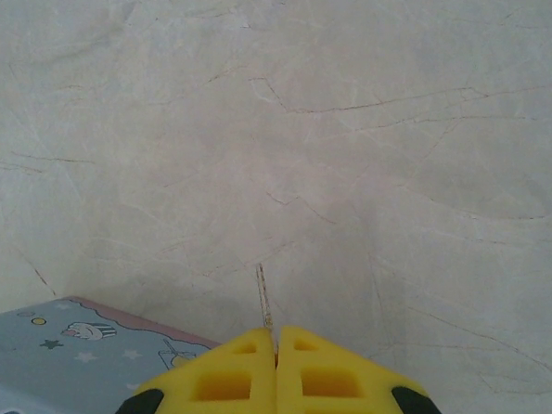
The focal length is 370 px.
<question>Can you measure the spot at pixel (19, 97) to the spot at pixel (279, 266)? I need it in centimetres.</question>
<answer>about 15.8 cm</answer>
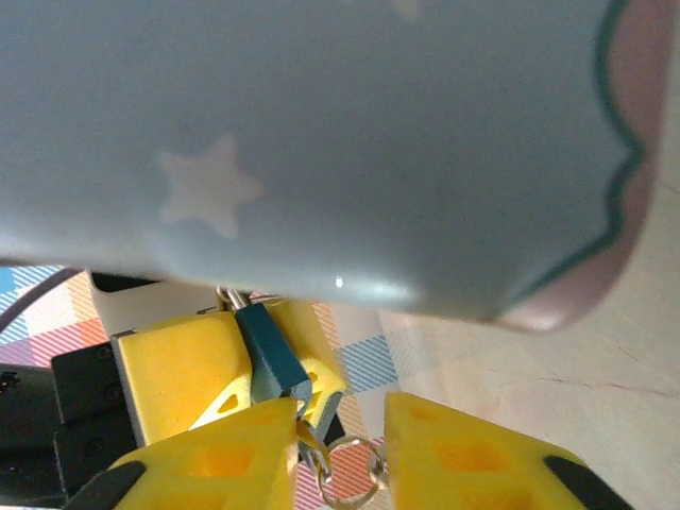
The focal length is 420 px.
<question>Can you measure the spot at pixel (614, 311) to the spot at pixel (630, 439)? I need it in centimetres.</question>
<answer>about 4.0 cm</answer>
